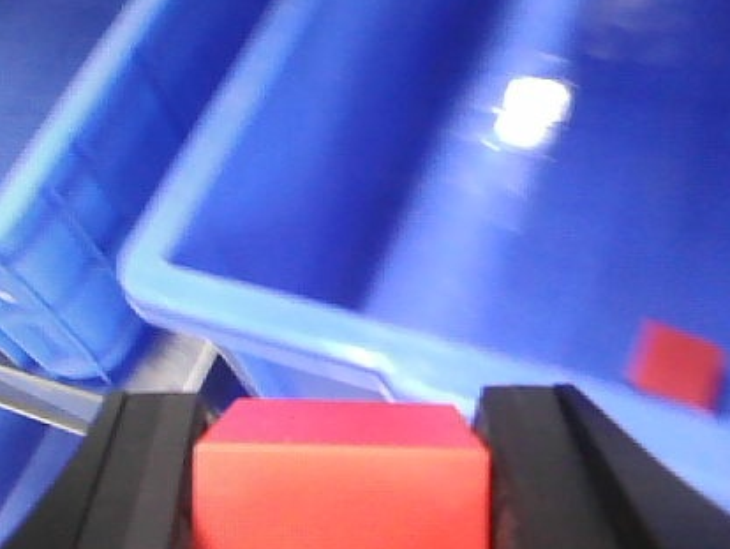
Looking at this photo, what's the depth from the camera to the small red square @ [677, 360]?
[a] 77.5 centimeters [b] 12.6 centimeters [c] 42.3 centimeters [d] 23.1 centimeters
[c]
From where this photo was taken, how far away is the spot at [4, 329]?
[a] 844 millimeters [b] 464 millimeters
[b]
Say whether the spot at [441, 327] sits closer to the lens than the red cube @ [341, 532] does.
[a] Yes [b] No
[b]
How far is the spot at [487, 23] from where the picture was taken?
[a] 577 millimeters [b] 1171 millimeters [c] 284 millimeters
[a]
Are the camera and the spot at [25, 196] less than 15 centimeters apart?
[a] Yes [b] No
[b]
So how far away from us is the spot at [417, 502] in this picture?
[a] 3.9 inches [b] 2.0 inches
[a]
